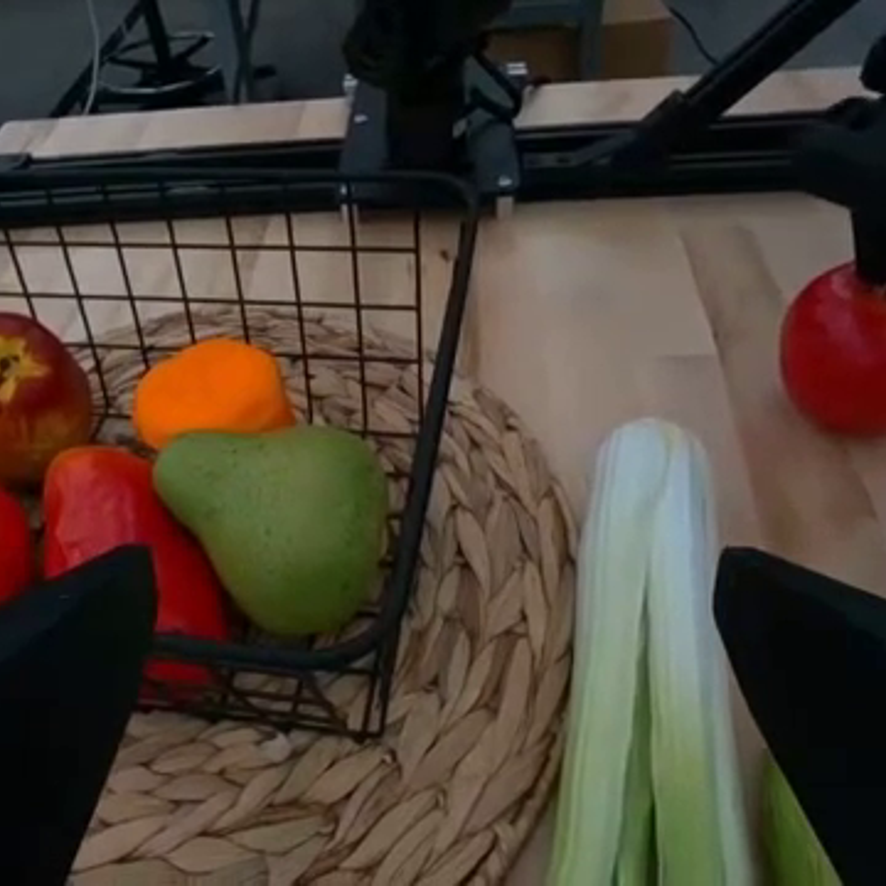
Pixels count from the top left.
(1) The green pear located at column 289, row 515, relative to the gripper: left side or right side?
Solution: The answer is left.
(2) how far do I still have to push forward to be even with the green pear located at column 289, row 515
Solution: That'd be 16.3 cm.
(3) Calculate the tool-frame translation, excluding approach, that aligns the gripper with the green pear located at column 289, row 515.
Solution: You'd move 4.3 cm to the left and 6.3 cm down.
